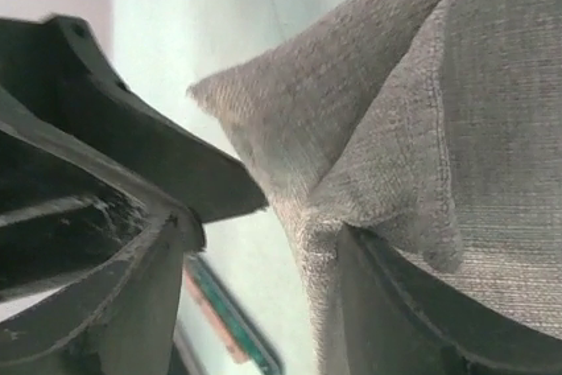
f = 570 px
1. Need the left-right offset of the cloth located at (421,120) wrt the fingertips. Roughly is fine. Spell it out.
Right by four centimetres
